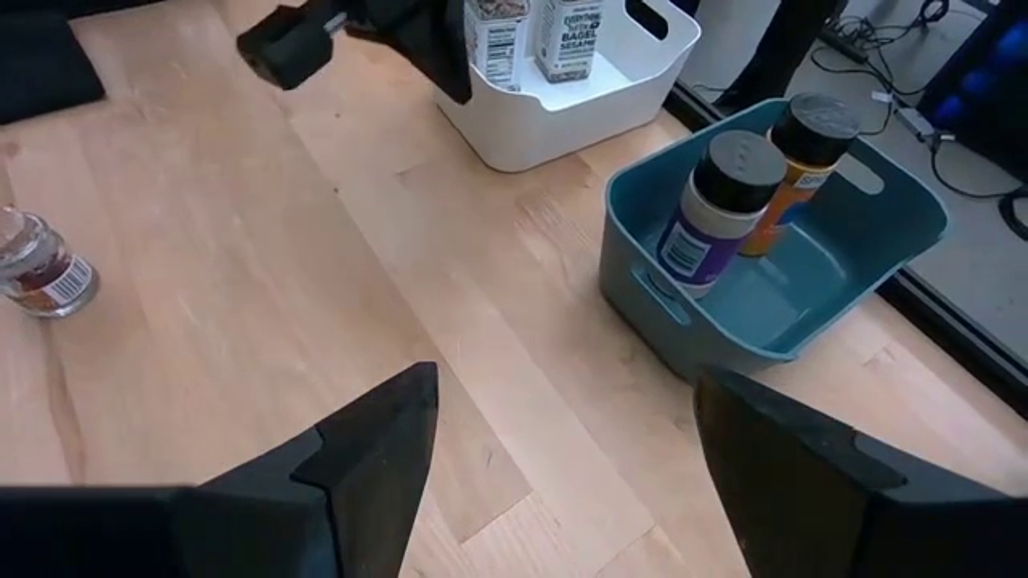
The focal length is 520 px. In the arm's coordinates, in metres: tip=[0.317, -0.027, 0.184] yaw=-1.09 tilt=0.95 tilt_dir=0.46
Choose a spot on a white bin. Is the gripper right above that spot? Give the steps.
White bin: at (553, 89)
Spot straight below the gripper: (526, 534)
Error right in the image ~ 0.027 m
Error up in the image ~ 0.373 m
Image right, in the arm's axes = (cos(yaw), sin(yaw)) = (cos(-1.09), sin(-1.09)) = (0.462, -0.887)
Image up, in the arm's axes = (-sin(yaw), cos(yaw)) = (0.887, 0.462)
Move = error right * image right + error up * image up = 0.027 * (0.462, -0.887) + 0.373 * (0.887, 0.462) = (0.343, 0.148) m
New position = tip + move = (0.317, -0.027) + (0.343, 0.148) = (0.660, 0.121) m
Distance to move = sqrt(0.343**2 + 0.148**2) = 0.374 m
Lined up (within 0.02 m)? 0.374 >= 0.02, so no
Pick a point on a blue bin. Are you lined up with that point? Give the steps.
Blue bin: at (771, 241)
Spot straight below the gripper: (526, 534)
Error right in the image ~ 0.178 m
Error up in the image ~ 0.192 m
Image right, in the arm's axes = (cos(yaw), sin(yaw)) = (cos(-1.09), sin(-1.09)) = (0.462, -0.887)
Image up, in the arm's axes = (-sin(yaw), cos(yaw)) = (0.887, 0.462)
Move = error right * image right + error up * image up = 0.178 * (0.462, -0.887) + 0.192 * (0.887, 0.462) = (0.253, -0.069) m
New position = tip + move = (0.317, -0.027) + (0.253, -0.069) = (0.570, -0.096) m
Distance to move = sqrt(0.253**2 + (-0.069)**2) = 0.262 m
Lined up (within 0.02 m)? 0.262 >= 0.02, so no
